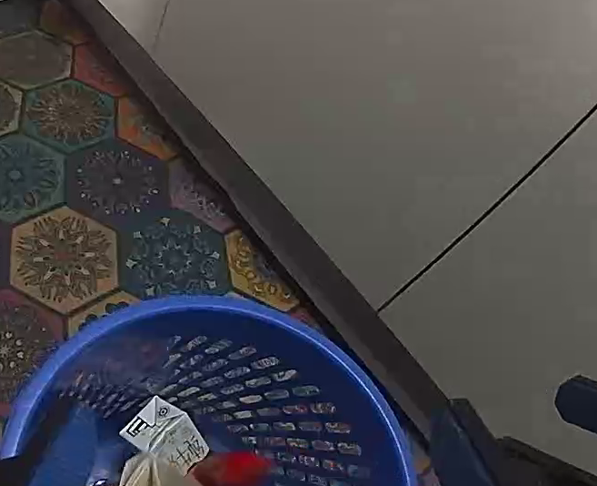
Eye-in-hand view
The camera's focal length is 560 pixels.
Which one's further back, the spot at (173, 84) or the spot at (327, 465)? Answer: the spot at (173, 84)
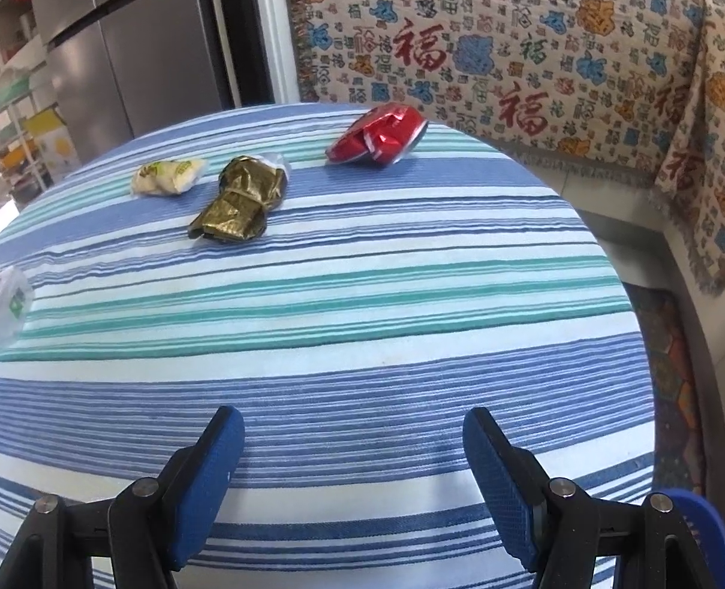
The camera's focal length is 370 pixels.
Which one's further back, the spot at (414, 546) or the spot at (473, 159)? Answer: the spot at (473, 159)
